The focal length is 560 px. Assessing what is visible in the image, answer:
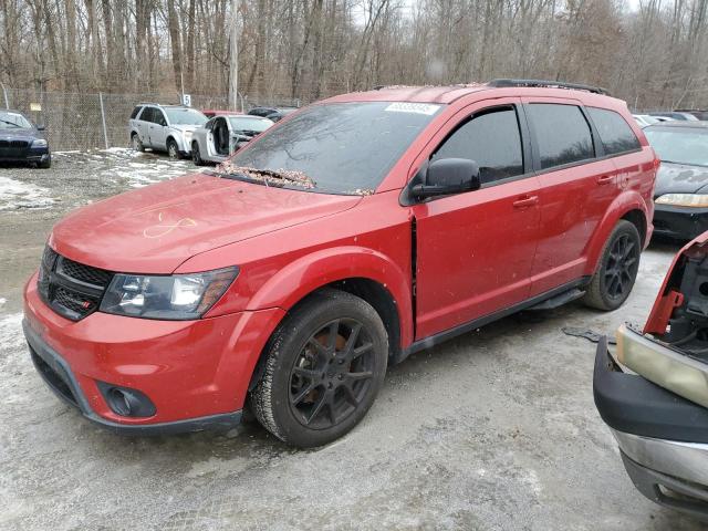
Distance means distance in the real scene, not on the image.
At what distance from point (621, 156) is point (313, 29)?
2894 centimetres

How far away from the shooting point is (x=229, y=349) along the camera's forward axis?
93.7 inches

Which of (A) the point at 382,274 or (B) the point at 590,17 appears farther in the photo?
(B) the point at 590,17

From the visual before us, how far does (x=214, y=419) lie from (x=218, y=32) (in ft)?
97.0

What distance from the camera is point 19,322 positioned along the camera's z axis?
4.24 m

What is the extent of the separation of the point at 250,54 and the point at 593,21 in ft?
89.8

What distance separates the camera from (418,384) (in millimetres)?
3553

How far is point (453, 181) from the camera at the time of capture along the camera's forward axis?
2908 mm

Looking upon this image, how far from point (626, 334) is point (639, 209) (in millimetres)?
2985

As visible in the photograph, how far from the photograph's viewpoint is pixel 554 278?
4.10 metres

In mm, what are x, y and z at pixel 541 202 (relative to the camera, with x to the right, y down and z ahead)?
(1261, -420, 3732)

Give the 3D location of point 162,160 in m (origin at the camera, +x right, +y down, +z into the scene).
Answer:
(-5.65, -3.08, 16.33)

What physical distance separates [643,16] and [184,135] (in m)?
45.4

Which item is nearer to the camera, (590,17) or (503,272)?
(503,272)

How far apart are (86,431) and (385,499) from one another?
5.34 ft

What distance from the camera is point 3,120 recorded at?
13406mm

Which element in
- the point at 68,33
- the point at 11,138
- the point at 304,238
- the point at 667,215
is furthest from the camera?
the point at 68,33

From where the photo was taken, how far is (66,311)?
2504 mm

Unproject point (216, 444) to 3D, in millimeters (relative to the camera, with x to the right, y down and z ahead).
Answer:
(-717, 930, 2891)

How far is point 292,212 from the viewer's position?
8.91 ft

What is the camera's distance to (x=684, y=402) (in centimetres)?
190

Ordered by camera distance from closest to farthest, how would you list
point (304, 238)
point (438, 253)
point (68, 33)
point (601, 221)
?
point (304, 238), point (438, 253), point (601, 221), point (68, 33)

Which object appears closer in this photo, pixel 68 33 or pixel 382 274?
pixel 382 274
